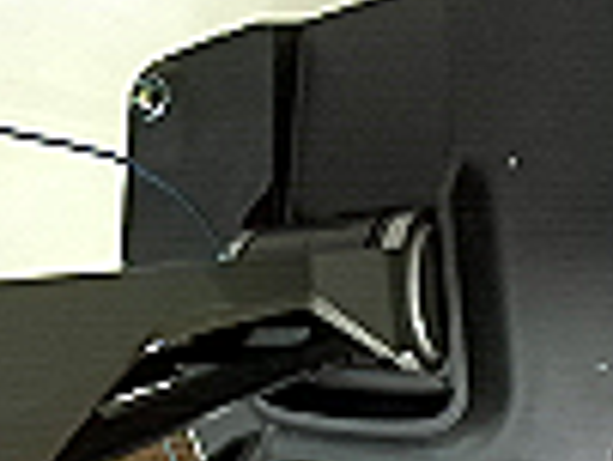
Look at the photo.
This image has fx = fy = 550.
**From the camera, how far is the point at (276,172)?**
56.8 cm.

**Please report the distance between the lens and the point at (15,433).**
16.5 cm.

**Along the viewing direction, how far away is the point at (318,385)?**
52.8 cm.

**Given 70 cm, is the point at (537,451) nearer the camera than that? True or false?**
True.

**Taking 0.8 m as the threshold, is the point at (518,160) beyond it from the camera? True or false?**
False.

